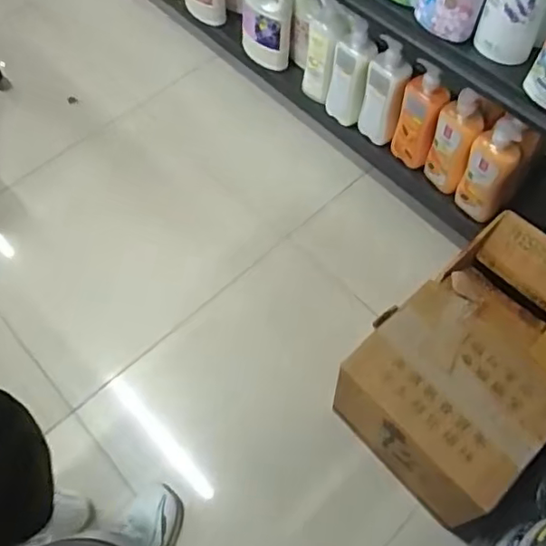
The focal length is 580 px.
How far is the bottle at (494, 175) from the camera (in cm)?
113.7
